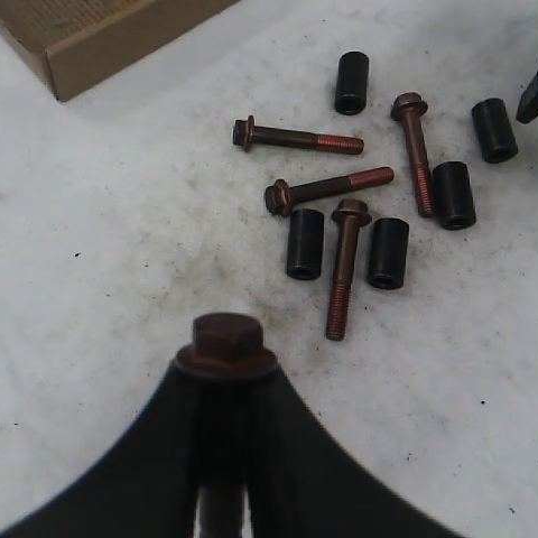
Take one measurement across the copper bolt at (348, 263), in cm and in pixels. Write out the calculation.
Physical span ≈ 6.8 cm
Opposite edges: (345, 328), (352, 198)
Span in pixels = √((352 - 345)² + (328 - 198)²) = 130 px
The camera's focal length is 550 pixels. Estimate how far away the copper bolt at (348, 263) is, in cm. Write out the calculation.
Distance from the camera = focal length × physical span / span in pixels = 550 × 6.8 / 130 = 28.8 cm
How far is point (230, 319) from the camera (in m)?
0.110
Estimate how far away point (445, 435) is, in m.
0.259
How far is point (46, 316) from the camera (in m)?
0.269
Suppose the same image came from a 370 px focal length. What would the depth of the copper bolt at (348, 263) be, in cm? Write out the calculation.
Distance from the camera = focal length × physical span / span in pixels = 370 × 6.8 / 130 = 19.4 cm
